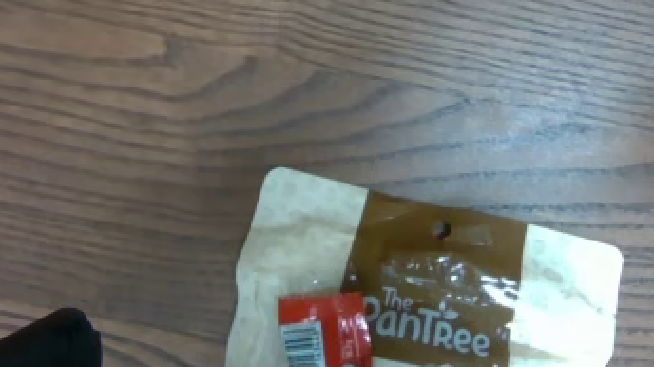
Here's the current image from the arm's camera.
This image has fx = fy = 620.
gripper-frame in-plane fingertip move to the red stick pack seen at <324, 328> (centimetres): left 3.3, then down 9.6
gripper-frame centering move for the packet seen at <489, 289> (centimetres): right 3.1, then down 9.4
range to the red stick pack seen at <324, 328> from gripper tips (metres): 0.145
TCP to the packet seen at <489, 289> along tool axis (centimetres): 12.1
